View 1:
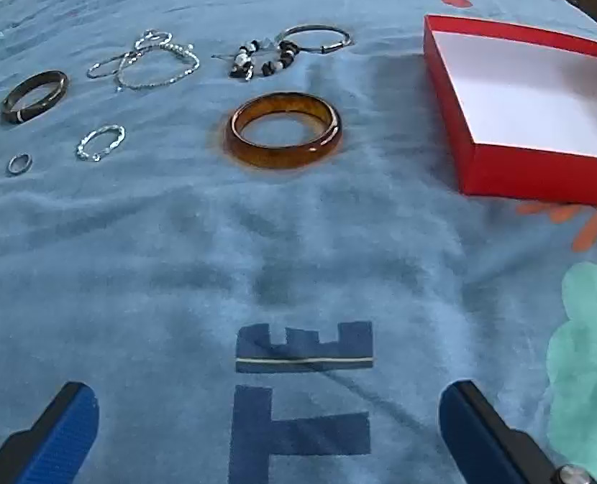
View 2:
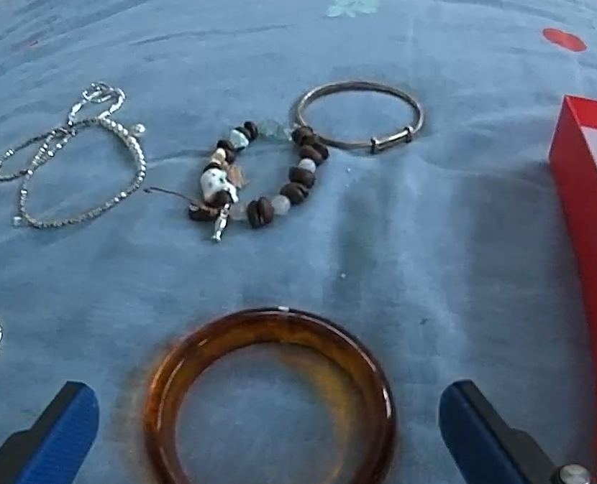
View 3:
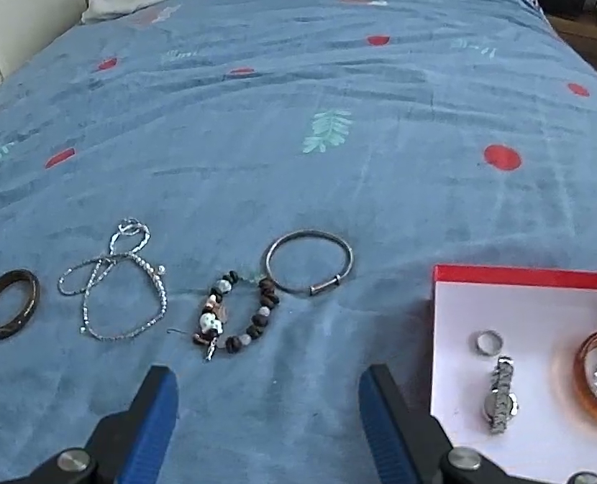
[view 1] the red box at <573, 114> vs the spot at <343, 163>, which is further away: the red box at <573, 114>
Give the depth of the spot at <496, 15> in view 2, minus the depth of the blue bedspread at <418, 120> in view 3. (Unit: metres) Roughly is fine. -0.16 meters
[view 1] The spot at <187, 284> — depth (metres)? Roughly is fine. 0.21 meters
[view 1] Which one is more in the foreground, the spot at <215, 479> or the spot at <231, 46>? the spot at <215, 479>
